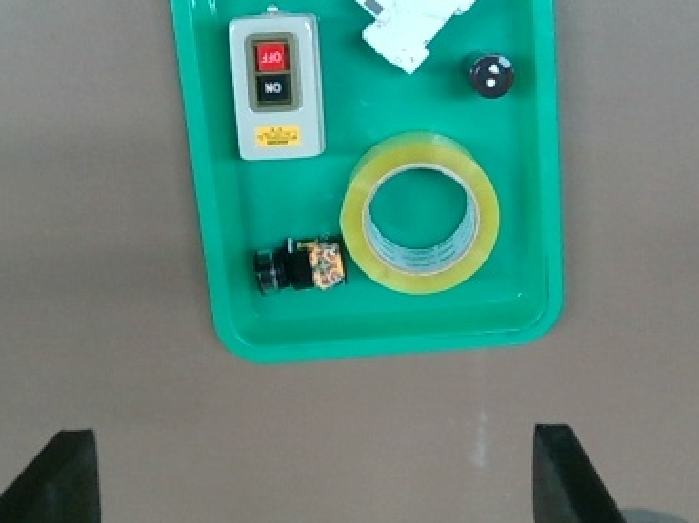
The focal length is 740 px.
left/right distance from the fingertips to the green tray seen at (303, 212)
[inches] left: 1.5 in
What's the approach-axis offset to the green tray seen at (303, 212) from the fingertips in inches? approx. 15.9 in
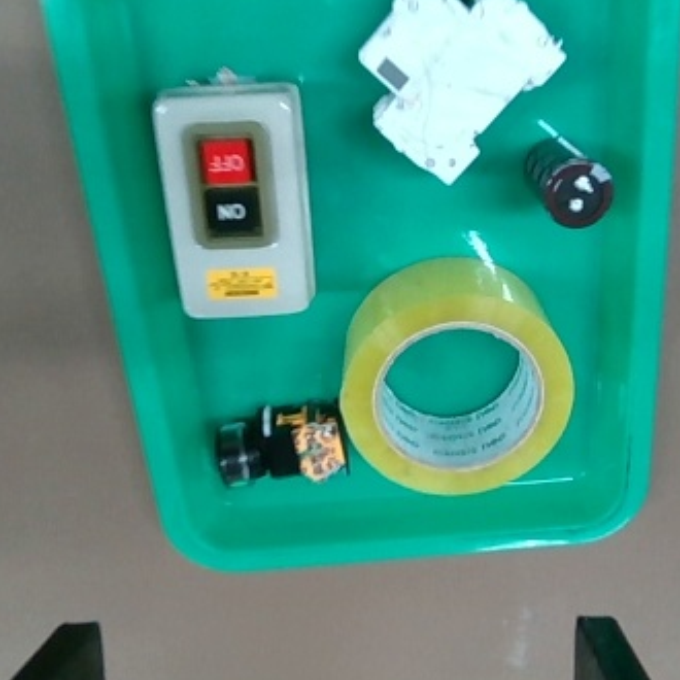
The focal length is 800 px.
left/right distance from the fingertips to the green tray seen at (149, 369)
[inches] left: 4.3 in
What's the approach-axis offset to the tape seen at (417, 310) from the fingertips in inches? approx. 8.0 in
